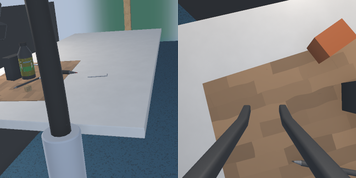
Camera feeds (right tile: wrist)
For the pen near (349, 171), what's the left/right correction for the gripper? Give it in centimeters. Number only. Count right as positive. 12.5
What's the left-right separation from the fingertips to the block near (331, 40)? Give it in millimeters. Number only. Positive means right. 93
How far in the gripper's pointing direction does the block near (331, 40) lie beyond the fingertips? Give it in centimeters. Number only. 6.6
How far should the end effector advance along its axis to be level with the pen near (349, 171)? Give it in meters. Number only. 0.024
